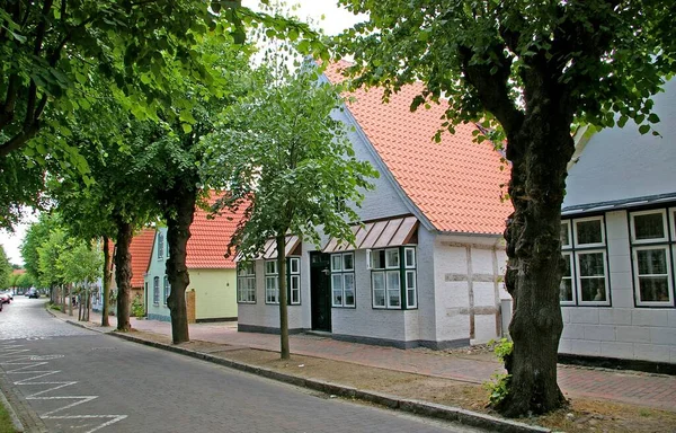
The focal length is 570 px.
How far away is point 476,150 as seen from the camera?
20422 millimetres

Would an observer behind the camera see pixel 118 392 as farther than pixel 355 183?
No

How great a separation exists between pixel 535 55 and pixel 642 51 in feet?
5.17

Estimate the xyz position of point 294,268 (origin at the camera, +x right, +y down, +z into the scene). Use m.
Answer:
(-1.60, 1.93, 20.92)

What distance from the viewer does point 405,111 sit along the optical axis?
2020 cm

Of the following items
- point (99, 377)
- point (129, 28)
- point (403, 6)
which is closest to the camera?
point (129, 28)

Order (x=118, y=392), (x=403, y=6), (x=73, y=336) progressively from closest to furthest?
(x=403, y=6) → (x=118, y=392) → (x=73, y=336)

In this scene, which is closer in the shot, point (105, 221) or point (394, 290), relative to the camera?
point (394, 290)

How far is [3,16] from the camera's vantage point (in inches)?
180

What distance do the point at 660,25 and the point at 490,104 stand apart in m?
2.32

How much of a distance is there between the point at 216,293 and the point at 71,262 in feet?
33.7

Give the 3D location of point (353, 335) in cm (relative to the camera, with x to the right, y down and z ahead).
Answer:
(47, 364, 1736)

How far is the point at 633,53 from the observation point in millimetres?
7109

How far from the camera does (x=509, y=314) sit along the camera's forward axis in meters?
16.2

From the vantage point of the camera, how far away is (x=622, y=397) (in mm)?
8836

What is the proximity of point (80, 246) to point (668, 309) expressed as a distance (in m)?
32.6

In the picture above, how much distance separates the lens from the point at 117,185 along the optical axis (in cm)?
1828

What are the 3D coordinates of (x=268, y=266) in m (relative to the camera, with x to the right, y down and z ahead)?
(-2.71, 1.96, 22.19)

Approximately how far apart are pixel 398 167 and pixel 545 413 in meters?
10.4

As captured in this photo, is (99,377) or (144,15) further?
(99,377)

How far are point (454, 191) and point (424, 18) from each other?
9.55 metres

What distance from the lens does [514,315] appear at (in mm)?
7863

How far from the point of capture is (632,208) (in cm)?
1116
